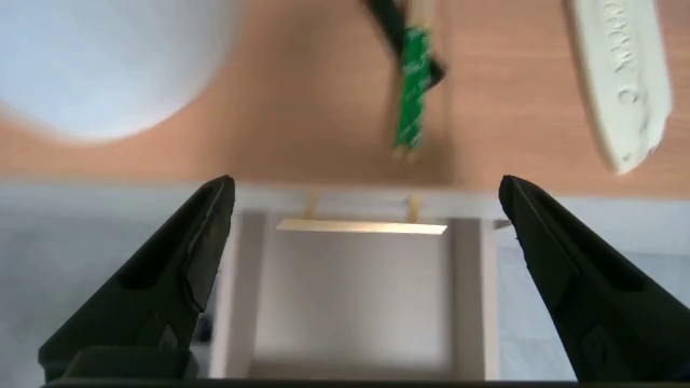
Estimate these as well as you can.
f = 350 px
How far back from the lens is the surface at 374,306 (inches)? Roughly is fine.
The depth is 23in.
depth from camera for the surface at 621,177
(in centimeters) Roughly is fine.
About 19cm from the camera.
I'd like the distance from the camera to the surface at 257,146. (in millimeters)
Approximately 202mm.
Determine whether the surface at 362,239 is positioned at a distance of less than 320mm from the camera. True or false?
False.
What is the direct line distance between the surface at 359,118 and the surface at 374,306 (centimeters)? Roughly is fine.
They're about 44cm apart.
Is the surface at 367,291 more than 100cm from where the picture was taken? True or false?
False.
